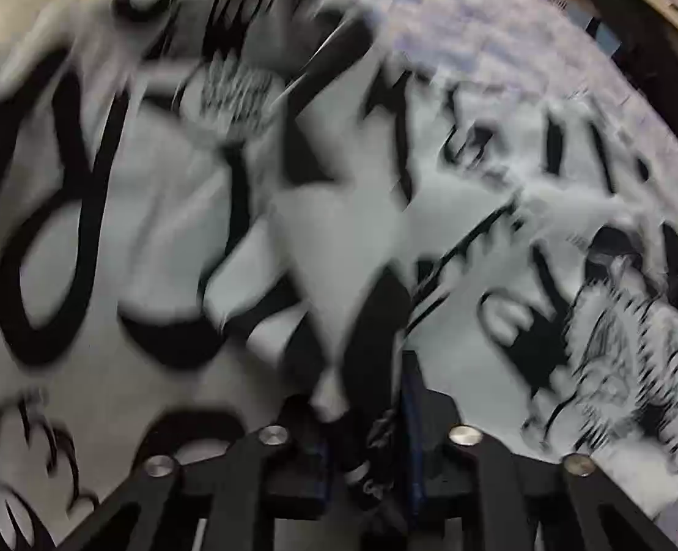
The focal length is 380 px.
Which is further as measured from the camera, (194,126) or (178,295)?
(194,126)

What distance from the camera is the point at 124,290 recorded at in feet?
0.36

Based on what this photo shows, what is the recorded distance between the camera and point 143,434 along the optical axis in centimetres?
9.9

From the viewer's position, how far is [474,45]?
308mm

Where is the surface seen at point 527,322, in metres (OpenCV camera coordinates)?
(0.077, 0.020, 0.140)

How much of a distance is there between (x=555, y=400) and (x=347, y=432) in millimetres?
96

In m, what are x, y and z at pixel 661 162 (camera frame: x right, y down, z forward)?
(0.455, -0.161, 0.369)

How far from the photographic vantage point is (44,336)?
0.306ft

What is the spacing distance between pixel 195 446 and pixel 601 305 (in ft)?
0.60

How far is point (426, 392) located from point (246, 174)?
0.10m

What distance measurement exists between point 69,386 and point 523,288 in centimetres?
17.5

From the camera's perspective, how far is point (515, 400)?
5.02 inches

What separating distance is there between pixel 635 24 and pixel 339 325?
1248 mm

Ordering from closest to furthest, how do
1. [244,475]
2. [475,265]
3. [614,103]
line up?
[244,475]
[475,265]
[614,103]

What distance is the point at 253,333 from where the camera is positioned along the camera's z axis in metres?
0.10

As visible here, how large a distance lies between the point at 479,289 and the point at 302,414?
0.285 ft

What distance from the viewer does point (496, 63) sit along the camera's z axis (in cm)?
30.4

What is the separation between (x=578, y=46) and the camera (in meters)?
0.46

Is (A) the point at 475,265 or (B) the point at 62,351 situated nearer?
(B) the point at 62,351

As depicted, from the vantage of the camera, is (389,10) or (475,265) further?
(389,10)

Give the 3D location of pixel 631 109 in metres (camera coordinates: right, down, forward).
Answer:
(0.448, -0.258, 0.408)

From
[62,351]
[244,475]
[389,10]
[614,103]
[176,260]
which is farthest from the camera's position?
[614,103]

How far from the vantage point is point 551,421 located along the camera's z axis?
0.416 ft
